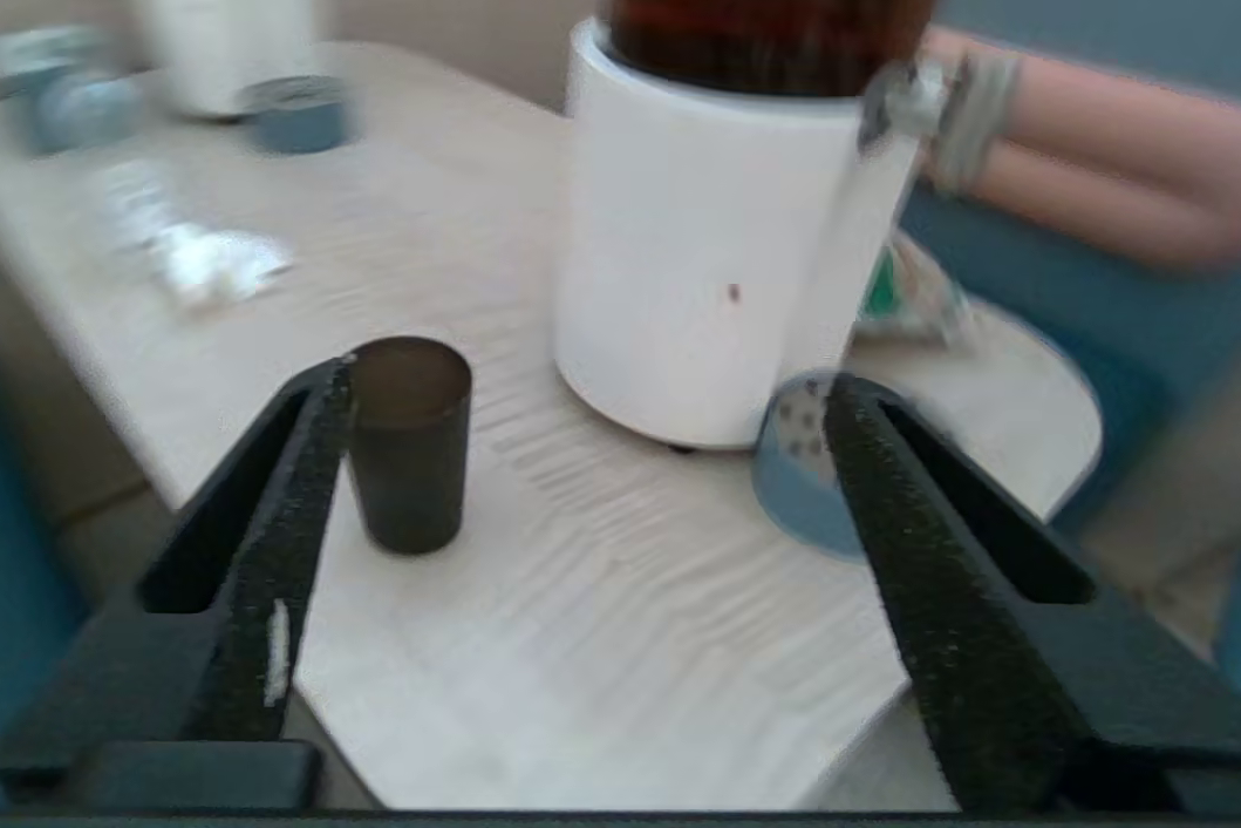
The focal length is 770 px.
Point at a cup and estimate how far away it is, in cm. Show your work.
Pixel: (410, 372)
Edge pixels: (407, 554), (413, 337)
Apparent size = sqrt((413 - 407)^2 + (554 - 337)^2) = 217 px
True size ≈ 13.3 cm
Depth = focal length * true size / apparent size = 770 * 13.3 / 217 = 47.2 cm
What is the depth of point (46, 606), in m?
0.78
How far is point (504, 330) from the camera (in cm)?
67.3
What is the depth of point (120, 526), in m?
1.48
